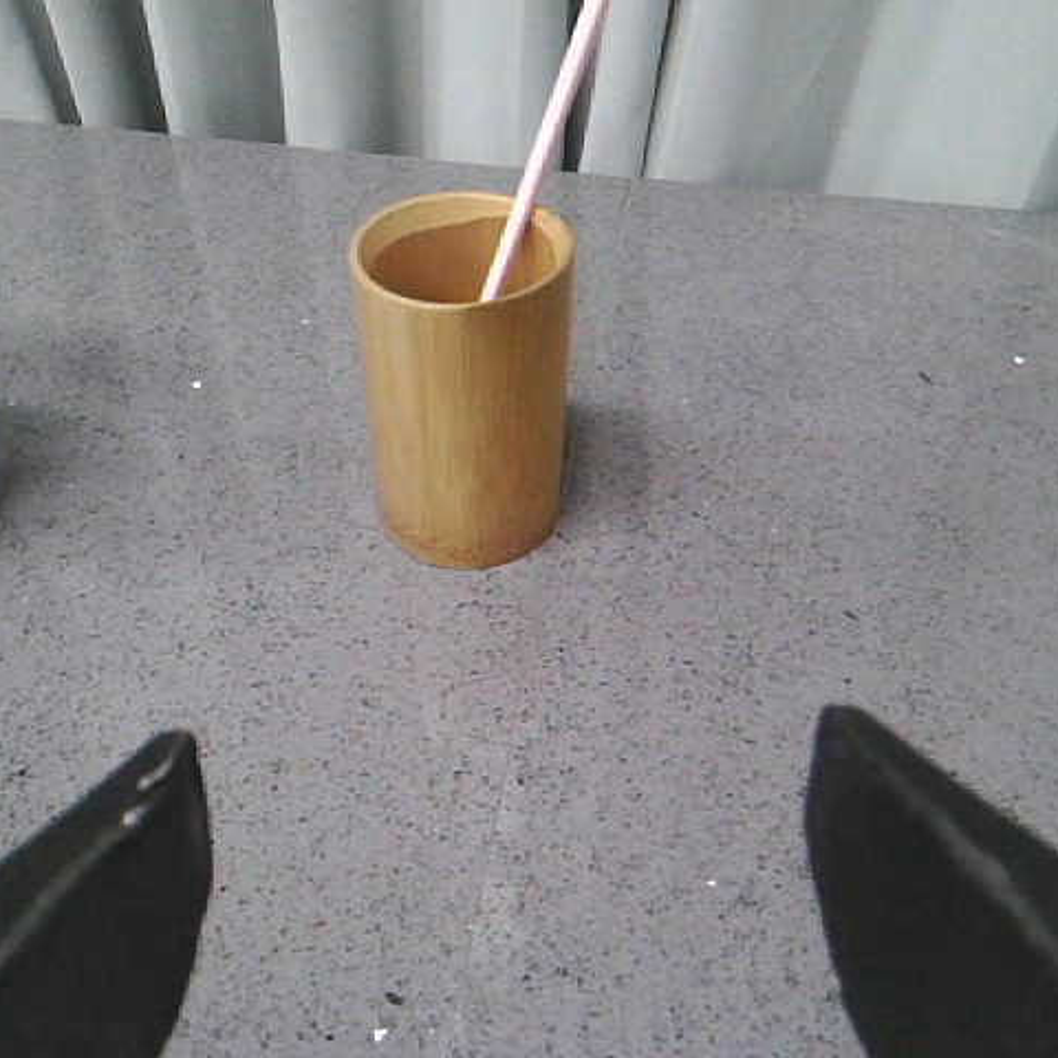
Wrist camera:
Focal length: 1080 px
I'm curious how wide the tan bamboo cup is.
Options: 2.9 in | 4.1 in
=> 2.9 in
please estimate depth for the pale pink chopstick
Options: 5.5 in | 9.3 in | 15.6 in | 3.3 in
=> 15.6 in
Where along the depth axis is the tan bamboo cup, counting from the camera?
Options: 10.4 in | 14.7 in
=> 14.7 in
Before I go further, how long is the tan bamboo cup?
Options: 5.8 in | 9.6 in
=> 5.8 in
